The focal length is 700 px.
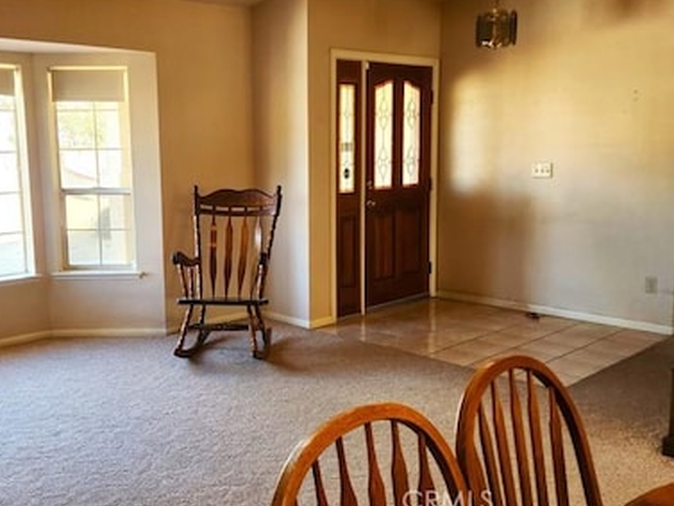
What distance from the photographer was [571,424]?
1469 mm

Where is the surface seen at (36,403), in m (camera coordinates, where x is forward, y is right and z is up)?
(3.43, -1.52, -0.76)

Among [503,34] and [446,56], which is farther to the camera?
[446,56]

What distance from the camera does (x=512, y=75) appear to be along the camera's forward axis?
5386 millimetres

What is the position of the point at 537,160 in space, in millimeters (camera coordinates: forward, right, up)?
(5360, 1474, 690)

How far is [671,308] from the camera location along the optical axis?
4.88 meters

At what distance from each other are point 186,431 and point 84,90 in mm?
2523

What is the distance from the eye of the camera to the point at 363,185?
5270 millimetres

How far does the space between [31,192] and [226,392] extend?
2.00 metres

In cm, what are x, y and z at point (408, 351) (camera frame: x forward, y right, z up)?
(443, 44, -61)

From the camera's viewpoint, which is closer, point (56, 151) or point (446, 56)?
point (56, 151)

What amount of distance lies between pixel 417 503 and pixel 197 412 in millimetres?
2292

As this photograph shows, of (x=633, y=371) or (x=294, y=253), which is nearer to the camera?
(x=633, y=371)

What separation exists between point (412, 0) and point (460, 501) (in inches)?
189

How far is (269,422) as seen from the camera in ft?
10.7

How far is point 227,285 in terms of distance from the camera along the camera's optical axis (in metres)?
4.57

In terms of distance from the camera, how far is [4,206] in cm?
442

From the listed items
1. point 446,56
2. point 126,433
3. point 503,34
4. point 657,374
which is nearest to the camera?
point 126,433

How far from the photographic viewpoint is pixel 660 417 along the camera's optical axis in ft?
11.2

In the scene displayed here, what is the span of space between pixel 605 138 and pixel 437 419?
104 inches

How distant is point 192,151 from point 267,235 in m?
0.81

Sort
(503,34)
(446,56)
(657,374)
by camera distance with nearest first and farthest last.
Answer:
(657,374) < (503,34) < (446,56)

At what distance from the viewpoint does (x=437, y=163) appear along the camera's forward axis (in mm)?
5915
